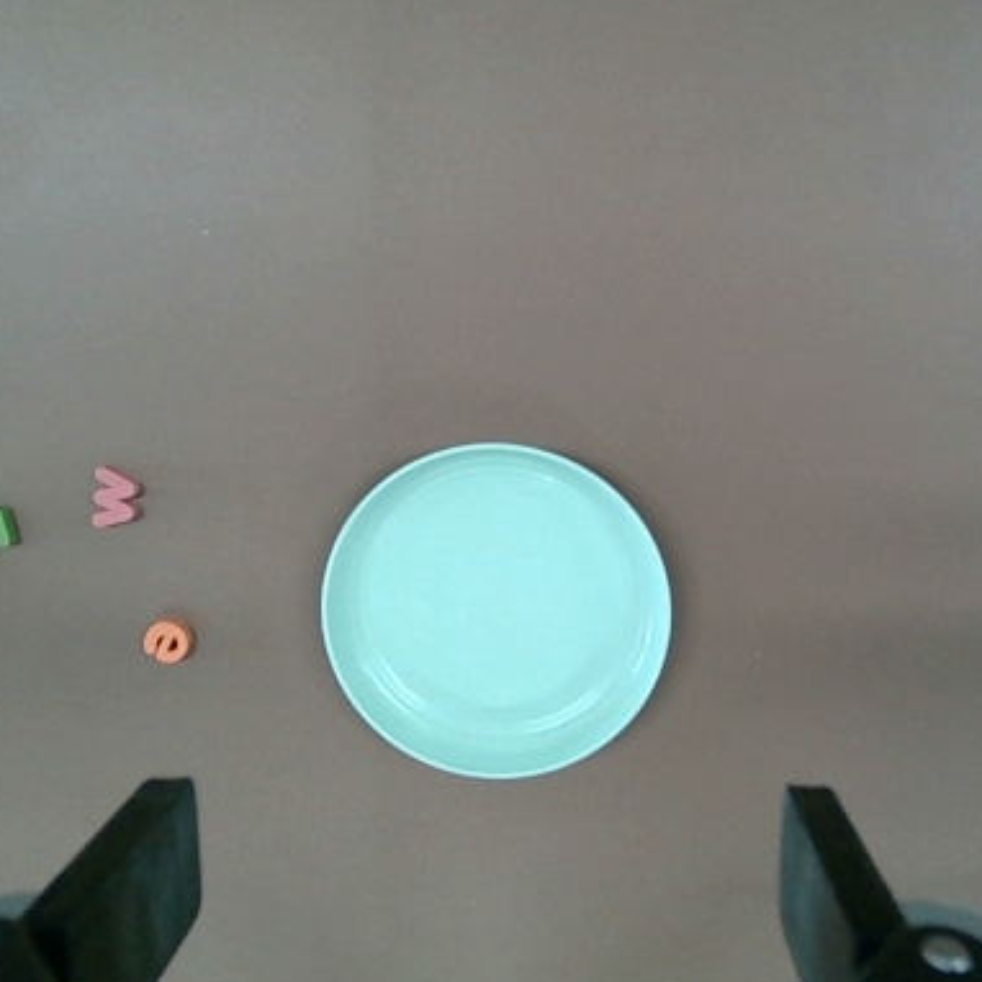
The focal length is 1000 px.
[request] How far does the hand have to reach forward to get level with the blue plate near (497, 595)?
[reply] 412 millimeters.
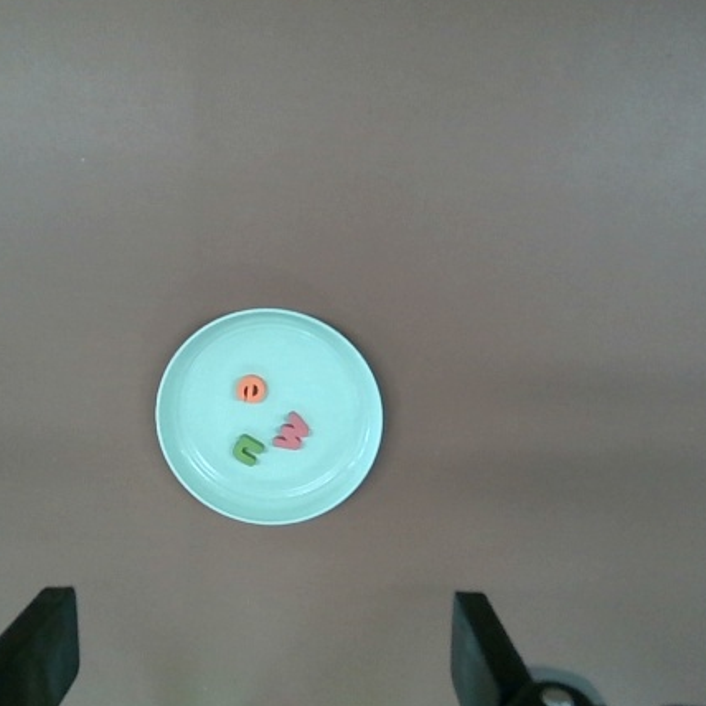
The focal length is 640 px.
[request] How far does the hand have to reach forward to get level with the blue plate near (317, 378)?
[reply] 405 millimeters.
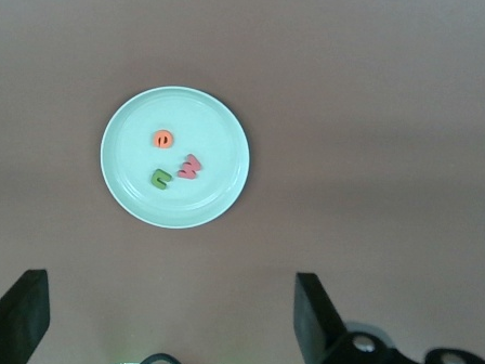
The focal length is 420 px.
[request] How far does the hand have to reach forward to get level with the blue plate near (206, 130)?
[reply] 405 millimeters.
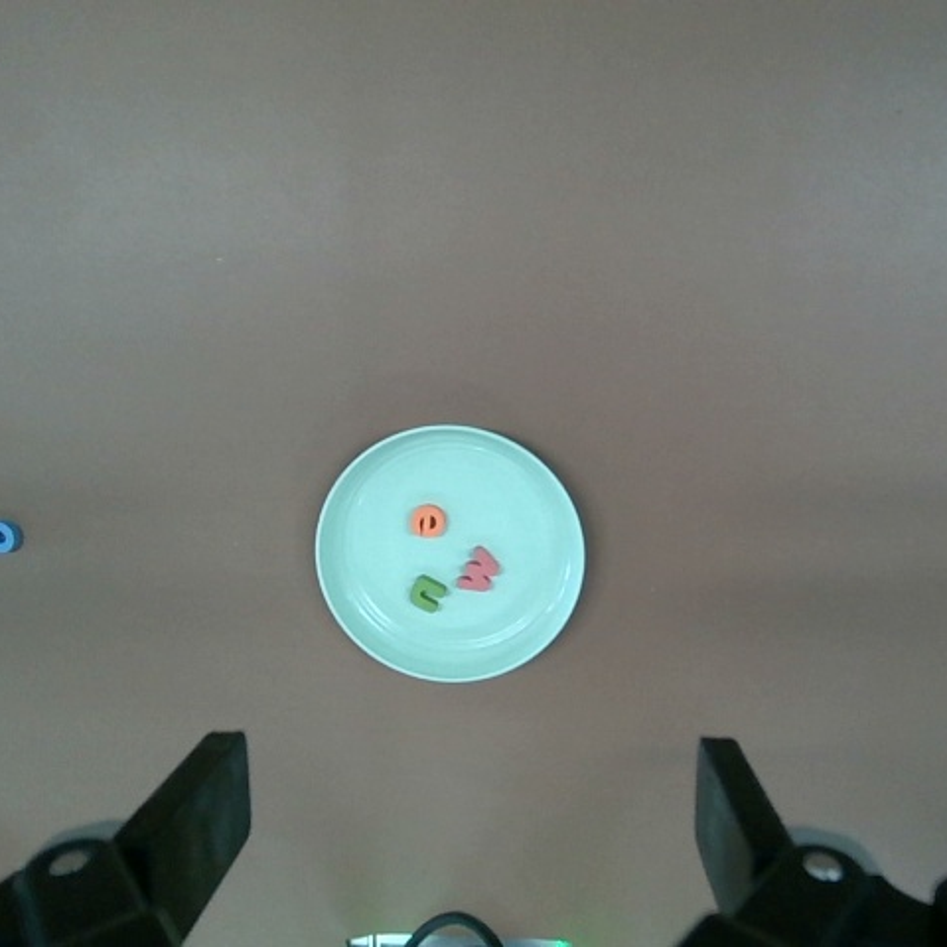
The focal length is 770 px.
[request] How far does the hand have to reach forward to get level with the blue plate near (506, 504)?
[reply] 409 millimeters.
